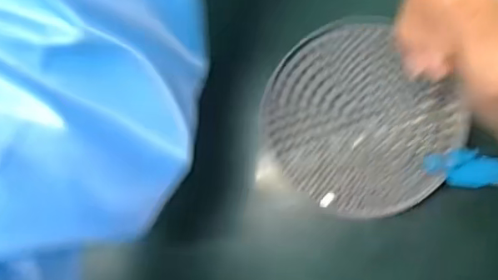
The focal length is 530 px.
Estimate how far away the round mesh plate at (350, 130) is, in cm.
31.8
